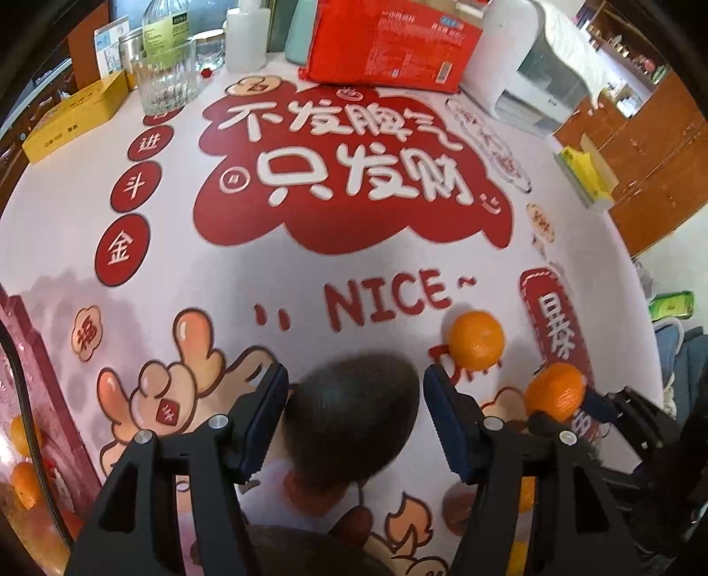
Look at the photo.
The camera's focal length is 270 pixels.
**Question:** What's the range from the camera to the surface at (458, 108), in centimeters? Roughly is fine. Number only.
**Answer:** 34

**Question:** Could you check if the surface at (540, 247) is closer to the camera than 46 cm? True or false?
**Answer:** True

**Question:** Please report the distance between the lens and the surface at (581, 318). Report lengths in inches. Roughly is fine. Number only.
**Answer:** 9

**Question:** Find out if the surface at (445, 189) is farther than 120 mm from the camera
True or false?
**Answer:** True

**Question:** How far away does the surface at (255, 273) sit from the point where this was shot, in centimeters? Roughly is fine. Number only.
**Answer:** 17

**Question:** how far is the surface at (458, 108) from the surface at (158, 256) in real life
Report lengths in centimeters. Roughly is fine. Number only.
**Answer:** 46

